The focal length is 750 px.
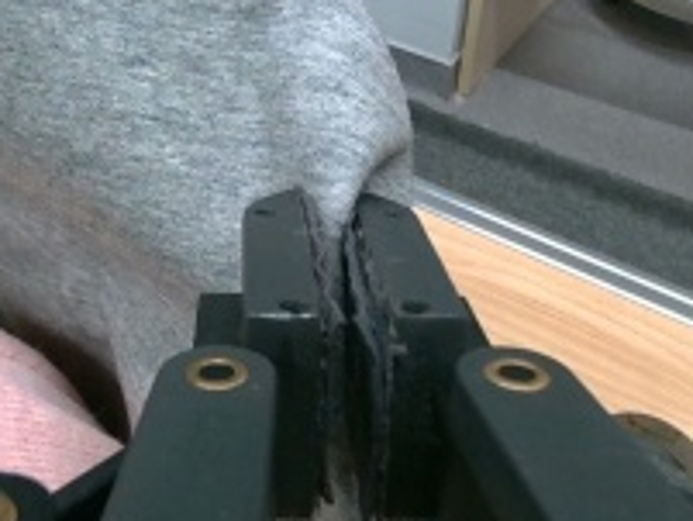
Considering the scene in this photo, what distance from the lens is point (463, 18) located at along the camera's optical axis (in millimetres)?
1409

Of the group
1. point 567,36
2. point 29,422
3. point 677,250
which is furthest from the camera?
point 567,36

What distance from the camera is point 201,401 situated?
0.07 m

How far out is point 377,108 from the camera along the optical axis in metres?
0.12

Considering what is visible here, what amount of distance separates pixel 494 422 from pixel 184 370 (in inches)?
1.11

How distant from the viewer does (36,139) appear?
0.428 ft

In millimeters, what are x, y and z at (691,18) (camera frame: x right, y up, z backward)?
(721, 512, -1632)

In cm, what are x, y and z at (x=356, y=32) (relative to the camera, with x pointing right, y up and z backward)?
(0.2, 3.9, -12.6)

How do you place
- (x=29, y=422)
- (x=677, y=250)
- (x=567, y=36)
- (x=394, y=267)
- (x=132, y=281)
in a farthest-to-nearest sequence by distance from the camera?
(x=567, y=36)
(x=677, y=250)
(x=132, y=281)
(x=29, y=422)
(x=394, y=267)

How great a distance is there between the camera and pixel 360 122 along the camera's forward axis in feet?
0.38

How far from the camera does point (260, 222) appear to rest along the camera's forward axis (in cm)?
10.0

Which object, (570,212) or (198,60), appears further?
(570,212)

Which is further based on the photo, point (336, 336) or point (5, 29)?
point (5, 29)

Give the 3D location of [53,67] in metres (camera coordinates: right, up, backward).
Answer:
(-0.051, 0.033, -0.123)

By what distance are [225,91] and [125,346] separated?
67 millimetres

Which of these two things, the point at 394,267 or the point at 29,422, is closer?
the point at 394,267

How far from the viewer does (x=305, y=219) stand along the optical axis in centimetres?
10.4

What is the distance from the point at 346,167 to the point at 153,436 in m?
0.06

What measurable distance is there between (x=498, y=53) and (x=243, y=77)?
1.56m

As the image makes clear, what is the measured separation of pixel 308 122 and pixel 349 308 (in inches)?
1.35

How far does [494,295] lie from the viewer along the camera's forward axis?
397mm

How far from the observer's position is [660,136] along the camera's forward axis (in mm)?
1449

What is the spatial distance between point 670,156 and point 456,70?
0.41m
